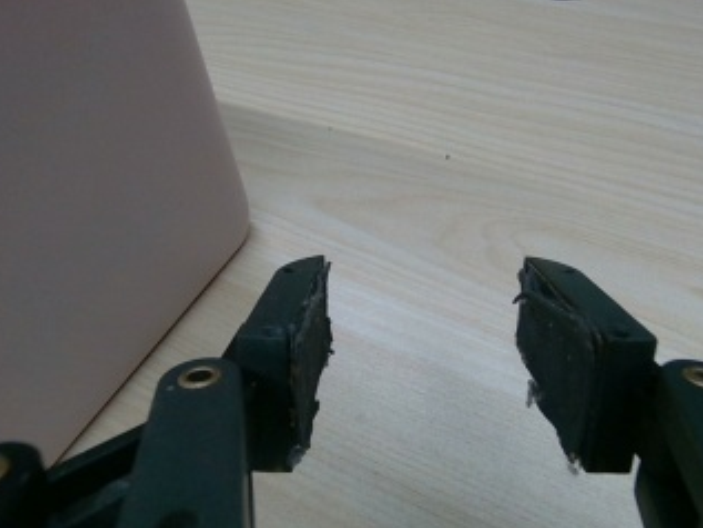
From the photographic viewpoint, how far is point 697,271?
0.583ft

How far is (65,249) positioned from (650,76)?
299 millimetres

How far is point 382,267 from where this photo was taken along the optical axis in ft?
0.632

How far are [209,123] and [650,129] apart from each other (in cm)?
21.2

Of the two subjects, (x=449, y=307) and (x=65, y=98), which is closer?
(x=65, y=98)

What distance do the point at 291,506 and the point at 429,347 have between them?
67mm

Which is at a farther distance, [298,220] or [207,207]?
[298,220]

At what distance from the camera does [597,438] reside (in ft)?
0.234

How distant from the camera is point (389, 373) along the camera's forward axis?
0.536 ft

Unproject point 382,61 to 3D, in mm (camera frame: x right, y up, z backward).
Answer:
(19, 124, -293)

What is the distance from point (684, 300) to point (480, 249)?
0.077 metres

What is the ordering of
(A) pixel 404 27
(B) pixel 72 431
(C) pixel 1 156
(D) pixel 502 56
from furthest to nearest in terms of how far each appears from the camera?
(A) pixel 404 27 > (D) pixel 502 56 > (B) pixel 72 431 > (C) pixel 1 156

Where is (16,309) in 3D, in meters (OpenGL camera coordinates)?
(-0.082, -0.011, -0.123)

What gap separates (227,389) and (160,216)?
0.340 feet

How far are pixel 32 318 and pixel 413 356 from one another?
0.111 meters

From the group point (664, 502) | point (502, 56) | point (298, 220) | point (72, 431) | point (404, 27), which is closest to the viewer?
point (664, 502)

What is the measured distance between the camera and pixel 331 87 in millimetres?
279

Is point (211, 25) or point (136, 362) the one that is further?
point (211, 25)

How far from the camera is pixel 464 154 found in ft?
0.764

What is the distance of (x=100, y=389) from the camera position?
15.8 cm

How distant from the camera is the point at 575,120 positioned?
24.3 cm

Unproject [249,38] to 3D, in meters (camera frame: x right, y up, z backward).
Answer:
(-0.067, 0.149, -0.322)

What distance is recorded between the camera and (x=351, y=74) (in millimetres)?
287
